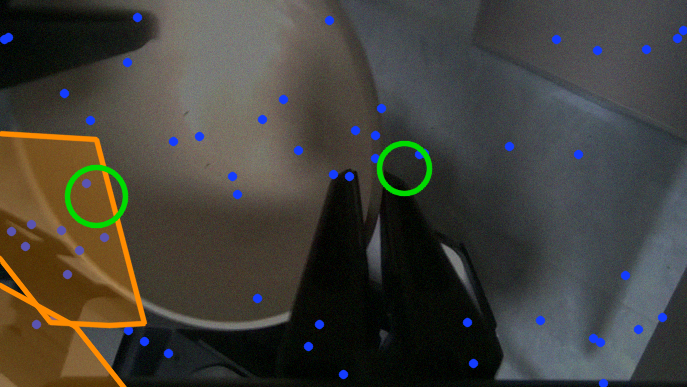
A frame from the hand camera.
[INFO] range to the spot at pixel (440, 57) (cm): 61.7
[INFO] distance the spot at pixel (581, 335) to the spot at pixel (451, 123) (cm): 44.8
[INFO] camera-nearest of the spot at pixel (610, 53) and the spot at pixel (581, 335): spot at pixel (610, 53)
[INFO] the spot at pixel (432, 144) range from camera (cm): 66.1
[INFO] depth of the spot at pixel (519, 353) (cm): 67.0
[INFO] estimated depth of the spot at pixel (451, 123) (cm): 64.5
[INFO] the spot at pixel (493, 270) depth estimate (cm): 65.8
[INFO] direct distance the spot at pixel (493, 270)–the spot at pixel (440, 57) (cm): 40.1
